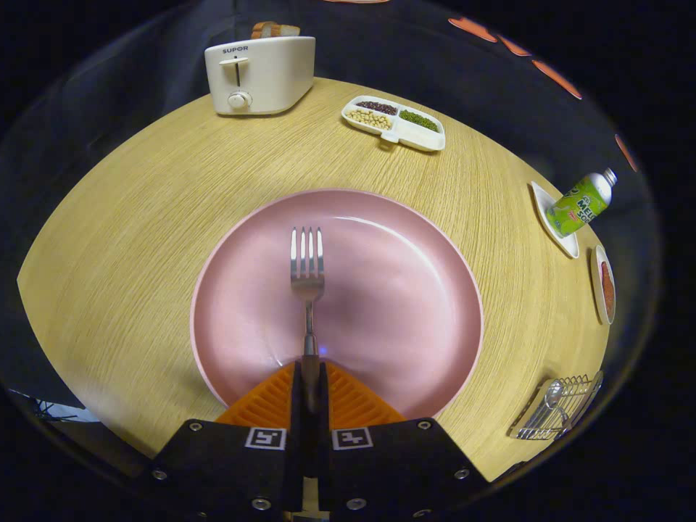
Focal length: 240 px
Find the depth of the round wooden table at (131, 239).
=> The depth is 161 mm.
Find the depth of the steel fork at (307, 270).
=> The depth is 164 mm.
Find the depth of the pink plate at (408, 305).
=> The depth is 179 mm.
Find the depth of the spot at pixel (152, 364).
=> The depth is 121 mm.
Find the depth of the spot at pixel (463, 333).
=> The depth is 163 mm.
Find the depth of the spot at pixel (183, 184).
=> The depth is 202 mm.
